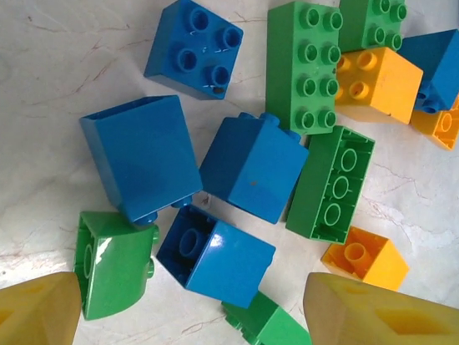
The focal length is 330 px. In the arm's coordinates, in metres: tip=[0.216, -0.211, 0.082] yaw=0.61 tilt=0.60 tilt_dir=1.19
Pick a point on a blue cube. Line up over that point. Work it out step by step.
Blue cube: at (195, 48)
Where the gripper would land: (141, 246)
Error right in the picture: about 0.027 m
Error up in the picture: about 0.077 m
Picture right, in the arm's axes = (cos(yaw), sin(yaw)) = (cos(0.61), sin(0.61)) = (0.820, 0.573)
Picture up, in the arm's axes = (-sin(yaw), cos(yaw)) = (-0.573, 0.820)
Move = error right * picture right + error up * picture up = 0.027 * (0.820, 0.573) + 0.077 * (-0.573, 0.820) = (-0.022, 0.079) m
New position = tip + move = (0.216, -0.211) + (-0.022, 0.079) = (0.194, -0.132) m
Distance to move = sqrt((-0.022)^2 + 0.079^2) = 0.082 m
Lined up already (within 0.02 m)? 0.082 >= 0.02, so no
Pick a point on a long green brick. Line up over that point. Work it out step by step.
Long green brick: at (303, 33)
Where the gripper would land: (141, 246)
Error right in the picture: about 0.085 m
Error up in the picture: about 0.088 m
Picture right, in the arm's axes = (cos(yaw), sin(yaw)) = (cos(0.61), sin(0.61)) = (0.820, 0.573)
Picture up, in the arm's axes = (-sin(yaw), cos(yaw)) = (-0.573, 0.820)
Move = error right * picture right + error up * picture up = 0.085 * (0.820, 0.573) + 0.088 * (-0.573, 0.820) = (0.019, 0.121) m
New position = tip + move = (0.216, -0.211) + (0.019, 0.121) = (0.235, -0.090) m
Distance to move = sqrt(0.019^2 + 0.121^2) = 0.122 m
Lined up already (within 0.02 m)? 0.122 >= 0.02, so no
